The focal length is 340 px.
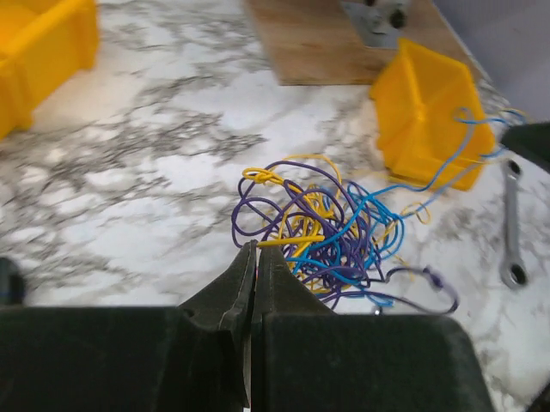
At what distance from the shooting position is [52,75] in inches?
11.31

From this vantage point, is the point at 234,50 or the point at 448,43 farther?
the point at 448,43

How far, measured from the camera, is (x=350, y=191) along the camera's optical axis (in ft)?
1.268

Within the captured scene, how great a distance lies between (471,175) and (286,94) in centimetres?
25.4

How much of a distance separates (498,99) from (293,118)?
47.4cm

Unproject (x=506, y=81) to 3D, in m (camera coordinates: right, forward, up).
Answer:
(0.461, 0.669, 0.258)

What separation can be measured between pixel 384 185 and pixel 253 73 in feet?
0.700

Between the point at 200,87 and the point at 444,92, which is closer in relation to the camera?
the point at 200,87

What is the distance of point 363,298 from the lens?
1.099 ft

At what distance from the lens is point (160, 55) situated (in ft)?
1.220

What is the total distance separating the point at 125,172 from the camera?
299 millimetres

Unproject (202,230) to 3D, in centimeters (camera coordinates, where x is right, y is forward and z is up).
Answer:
(-6.7, 30.3, -1.8)

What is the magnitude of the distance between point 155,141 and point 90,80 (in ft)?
0.290

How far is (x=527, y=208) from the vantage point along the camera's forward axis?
515mm

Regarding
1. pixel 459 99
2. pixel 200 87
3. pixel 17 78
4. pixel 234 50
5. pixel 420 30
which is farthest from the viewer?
pixel 420 30

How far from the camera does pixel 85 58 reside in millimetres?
316

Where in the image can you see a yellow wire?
(288, 241)

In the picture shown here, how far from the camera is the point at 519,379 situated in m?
0.367
